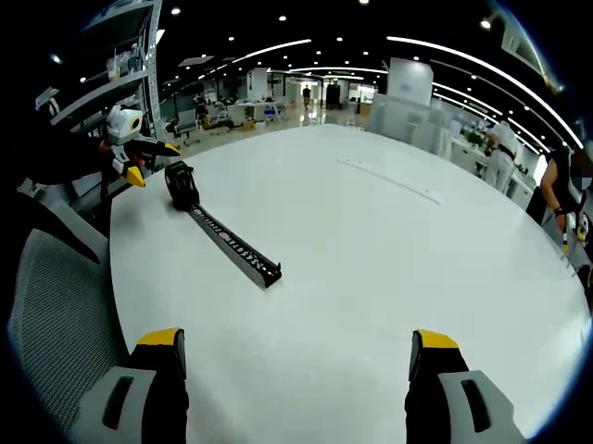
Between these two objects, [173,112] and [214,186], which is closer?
[214,186]

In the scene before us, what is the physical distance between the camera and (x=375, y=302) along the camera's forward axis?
0.194 meters

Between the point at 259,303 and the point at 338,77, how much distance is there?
22.561 ft

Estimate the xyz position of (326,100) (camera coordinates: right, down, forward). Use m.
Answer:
(0.860, -4.211, 4.982)

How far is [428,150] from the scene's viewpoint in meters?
0.812

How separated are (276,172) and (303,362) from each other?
1.232ft

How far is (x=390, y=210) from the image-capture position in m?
0.321

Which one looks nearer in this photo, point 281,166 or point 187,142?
point 281,166

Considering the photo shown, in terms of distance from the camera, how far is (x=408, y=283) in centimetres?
21.0

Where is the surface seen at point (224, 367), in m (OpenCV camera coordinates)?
(-0.068, 0.121, 0.141)

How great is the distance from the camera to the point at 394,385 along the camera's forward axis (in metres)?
0.126

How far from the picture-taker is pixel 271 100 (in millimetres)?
3992

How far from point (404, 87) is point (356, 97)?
193.2 centimetres

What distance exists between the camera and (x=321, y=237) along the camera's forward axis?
0.268 m

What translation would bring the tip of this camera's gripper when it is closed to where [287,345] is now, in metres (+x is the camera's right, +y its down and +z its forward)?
(-0.014, 0.039, 0.036)

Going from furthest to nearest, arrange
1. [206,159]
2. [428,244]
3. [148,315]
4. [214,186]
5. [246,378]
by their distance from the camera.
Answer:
[206,159] > [214,186] > [428,244] > [148,315] > [246,378]

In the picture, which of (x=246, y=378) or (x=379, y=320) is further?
(x=379, y=320)

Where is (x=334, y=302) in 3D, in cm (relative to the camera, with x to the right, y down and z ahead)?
(3.8, 6.9, 19.6)

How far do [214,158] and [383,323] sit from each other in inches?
23.13

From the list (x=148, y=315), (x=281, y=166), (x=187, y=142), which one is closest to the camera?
(x=148, y=315)

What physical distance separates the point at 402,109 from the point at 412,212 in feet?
3.034

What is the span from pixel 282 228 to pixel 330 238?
0.069 metres

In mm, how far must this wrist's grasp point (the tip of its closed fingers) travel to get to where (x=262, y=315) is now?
73

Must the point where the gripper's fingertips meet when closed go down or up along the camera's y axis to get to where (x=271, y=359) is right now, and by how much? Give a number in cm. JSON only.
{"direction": "down", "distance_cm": 4.9}

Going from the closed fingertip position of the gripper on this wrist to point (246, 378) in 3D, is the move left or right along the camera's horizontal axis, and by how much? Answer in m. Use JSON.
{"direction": "left", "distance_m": 0.051}

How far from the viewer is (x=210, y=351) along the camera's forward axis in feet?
0.494

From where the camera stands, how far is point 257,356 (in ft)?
0.500
